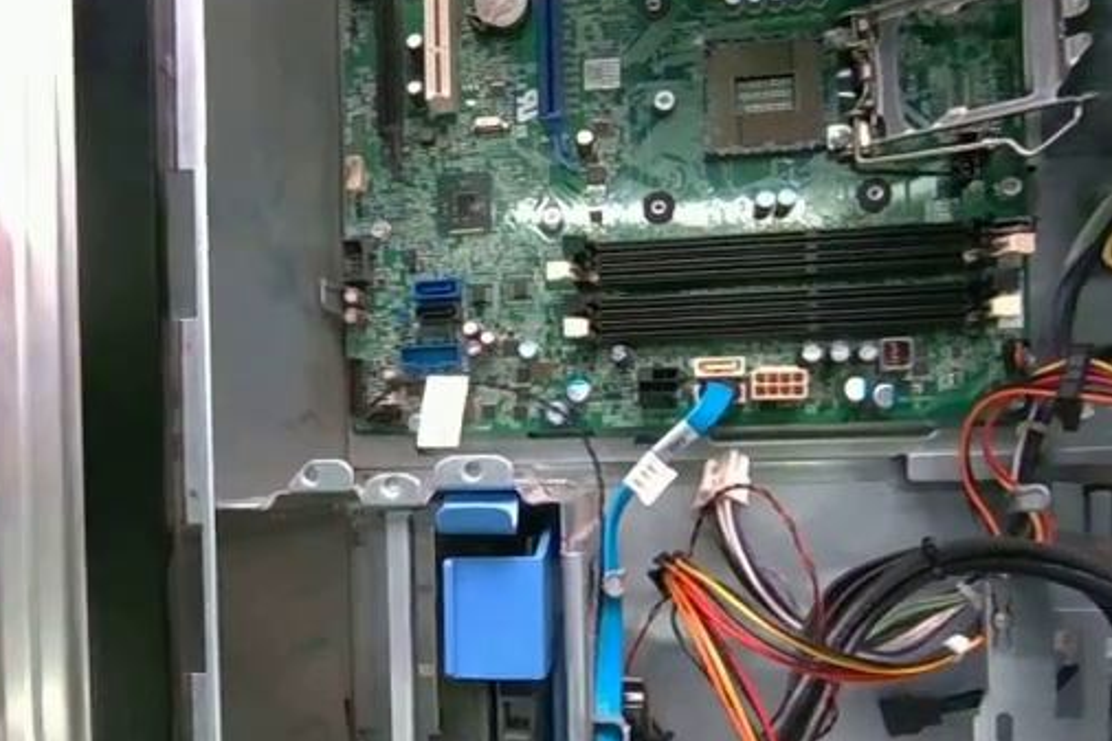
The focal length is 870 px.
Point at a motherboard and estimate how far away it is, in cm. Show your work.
Position in the image: (625, 185)
Opposite edges: (343, 184), (1029, 184)
Size in pixels = 1029 - 343 = 686 px
Physical size: about 24.5 cm
Distance = focal length * physical size / size in pixels = 870 * 24.5 / 686 = 31.1 cm
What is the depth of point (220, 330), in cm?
25.1
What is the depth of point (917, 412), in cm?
30.4
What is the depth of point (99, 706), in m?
0.18
